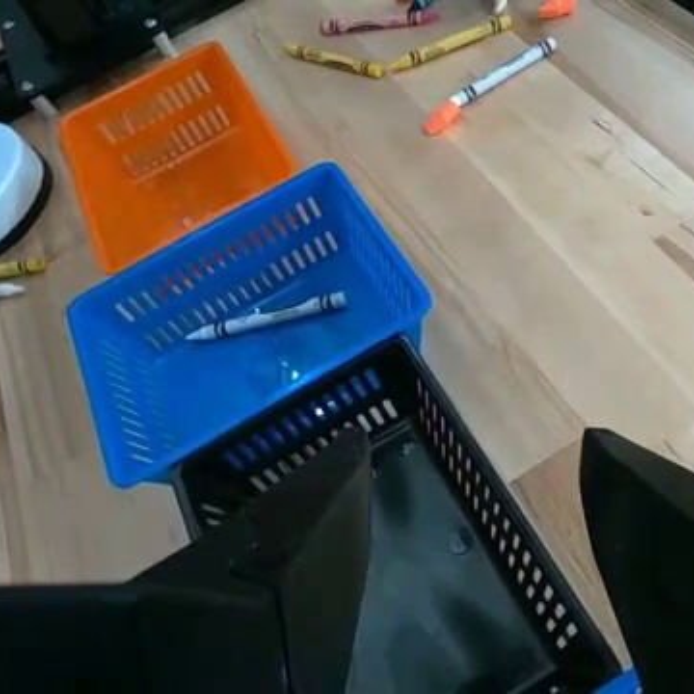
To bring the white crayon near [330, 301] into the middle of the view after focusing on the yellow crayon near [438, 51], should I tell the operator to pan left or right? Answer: Left
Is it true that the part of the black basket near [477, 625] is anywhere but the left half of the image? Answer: Yes
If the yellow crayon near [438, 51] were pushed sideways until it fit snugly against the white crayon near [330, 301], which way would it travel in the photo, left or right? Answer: Left
